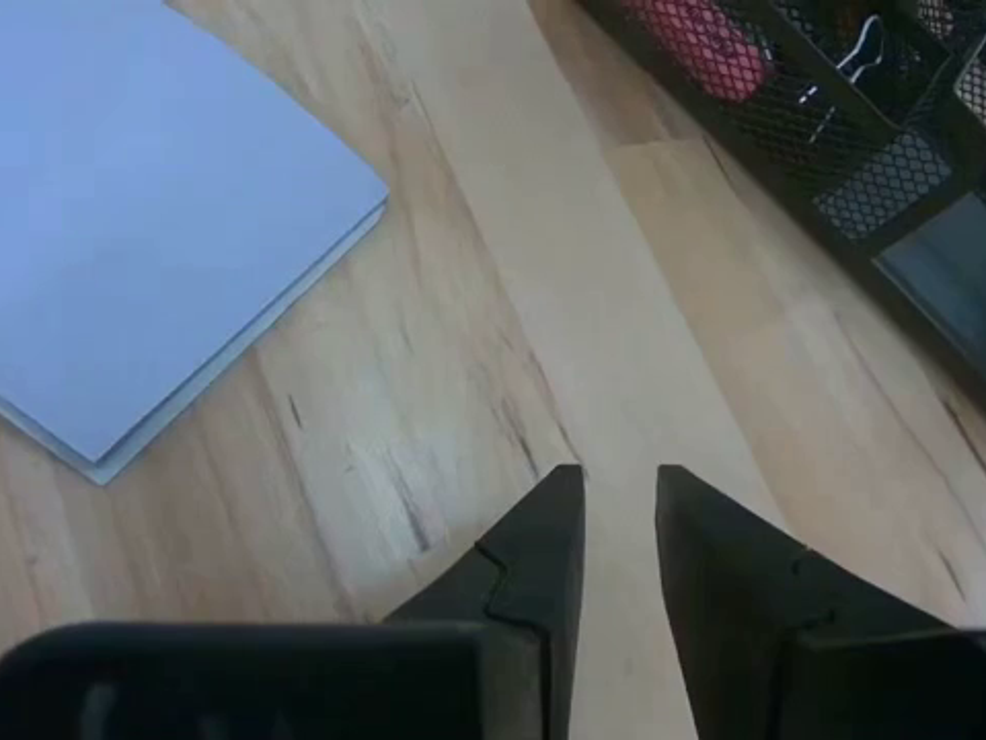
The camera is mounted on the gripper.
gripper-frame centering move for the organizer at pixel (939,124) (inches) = 3 to the right, 2 up
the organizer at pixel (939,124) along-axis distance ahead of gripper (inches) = 3
